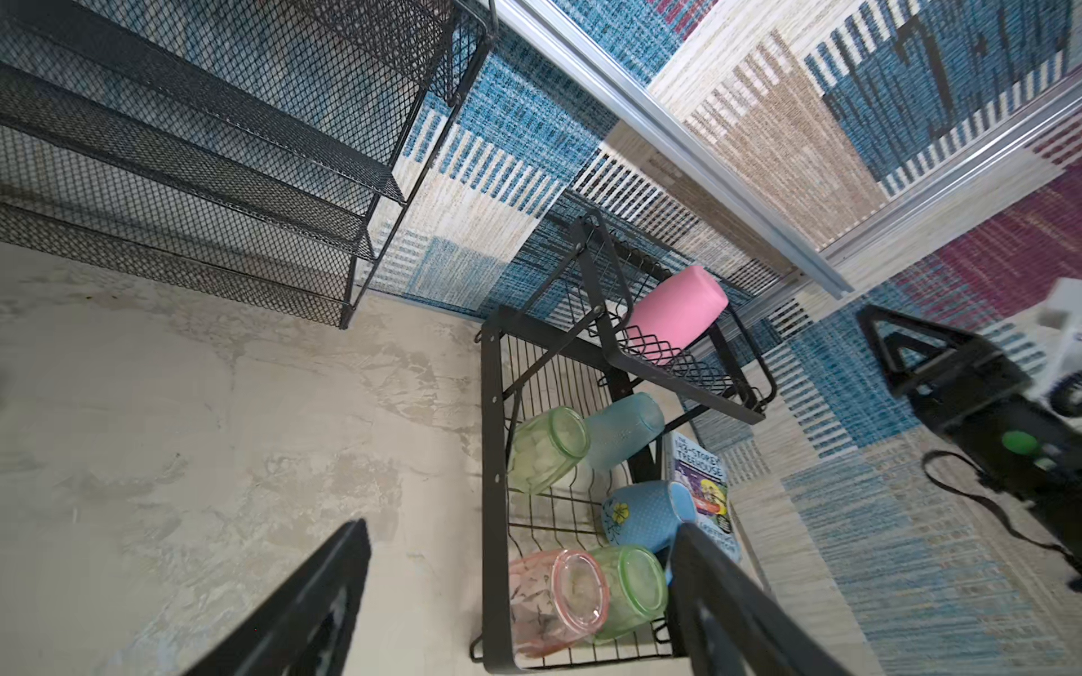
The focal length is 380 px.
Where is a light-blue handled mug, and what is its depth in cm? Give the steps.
Pixel: (644, 510)
Endpoints: (602, 516), (696, 516)
Apparent size = 696 - 602 = 94 px
Real size ≈ 12.2 cm
Depth = focal length · real size / apparent size = 380 · 12.2 / 94 = 49.3 cm
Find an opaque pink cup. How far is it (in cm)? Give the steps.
Pixel: (678, 311)
Endpoints: (654, 289), (695, 338)
Apparent size = √((695 - 654)² + (338 - 289)²) = 64 px
Real size ≈ 7.1 cm
Depth = focal length · real size / apparent size = 380 · 7.1 / 64 = 42.2 cm
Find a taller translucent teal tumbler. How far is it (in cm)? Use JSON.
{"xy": [629, 423], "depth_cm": 52.4}
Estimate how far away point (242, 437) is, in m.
0.357
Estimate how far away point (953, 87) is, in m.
0.508
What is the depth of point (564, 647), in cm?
32.6
